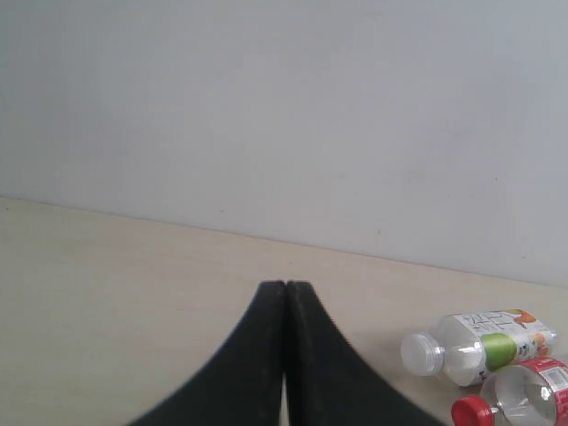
distance from camera to the plain grey wall seen at x=268, y=104 (m)? Format: JSON
Answer: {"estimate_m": 0.636}
How far apart are the surface at x=438, y=183 and the surface at x=404, y=402 in real space, point to point (m)? Format: JSON
Answer: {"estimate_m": 0.672}
How far does the surface at x=438, y=183 lie from the point of view of this shot (m)? Format: JSON
Answer: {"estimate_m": 0.698}
The plain grey wall seen at x=268, y=104 from the surface at x=21, y=357, distance (m)? Format: JSON
Answer: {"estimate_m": 0.419}
What is the depth value of the surface at x=494, y=255 (m)? Format: JSON
Answer: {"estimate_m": 0.755}
Tell me the distance from the viewpoint to the surface at x=404, y=402. [m] Format: JSON
Answer: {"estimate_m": 0.068}
How much distance separates the camera from the surface at x=21, y=357 (m)? Format: JSON
Answer: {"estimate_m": 0.405}
